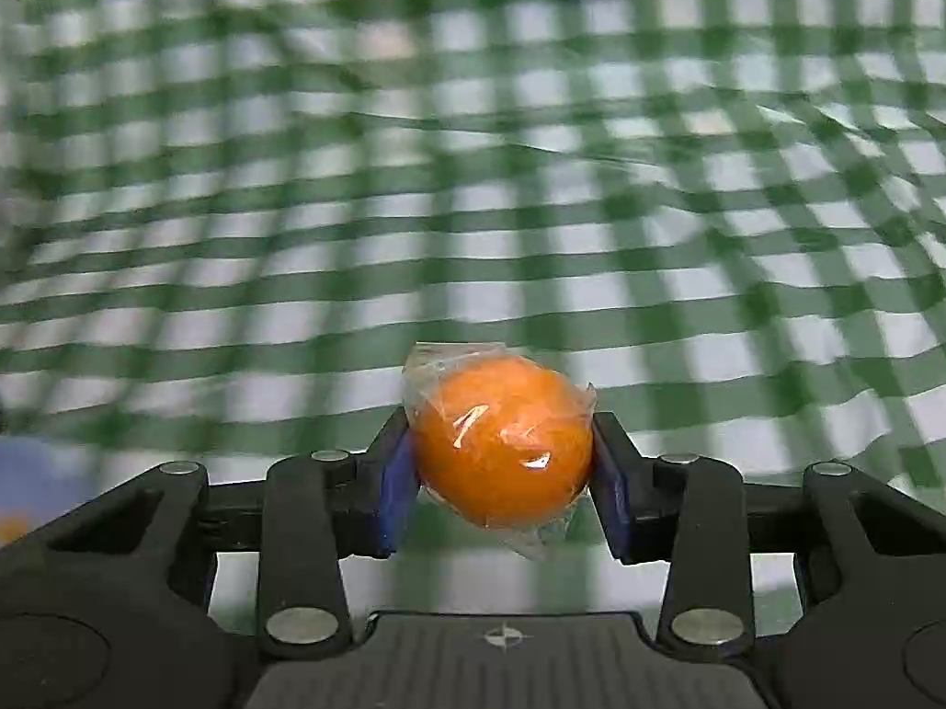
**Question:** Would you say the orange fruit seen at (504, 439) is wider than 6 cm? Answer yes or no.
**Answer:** No

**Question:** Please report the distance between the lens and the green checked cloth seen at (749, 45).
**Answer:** 53.1 cm

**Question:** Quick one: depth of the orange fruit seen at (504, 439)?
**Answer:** 11.9 cm

